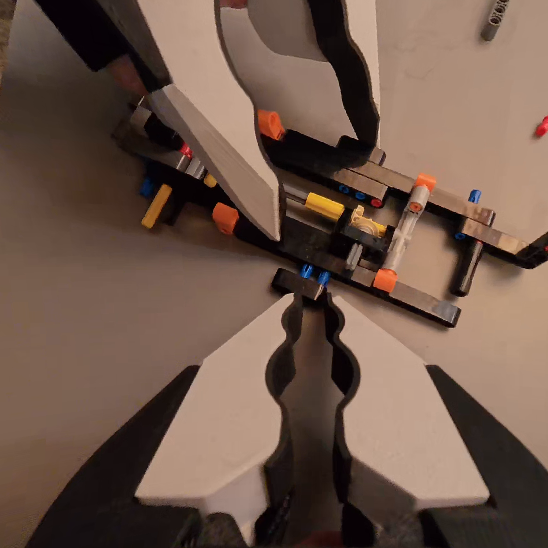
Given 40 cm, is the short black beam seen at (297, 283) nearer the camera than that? yes
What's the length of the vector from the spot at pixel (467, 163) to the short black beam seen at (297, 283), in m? approx. 0.107 m
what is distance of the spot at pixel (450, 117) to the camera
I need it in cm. approx. 18.8 cm
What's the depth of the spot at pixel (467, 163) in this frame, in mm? approx. 177 mm
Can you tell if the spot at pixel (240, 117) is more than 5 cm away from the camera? yes
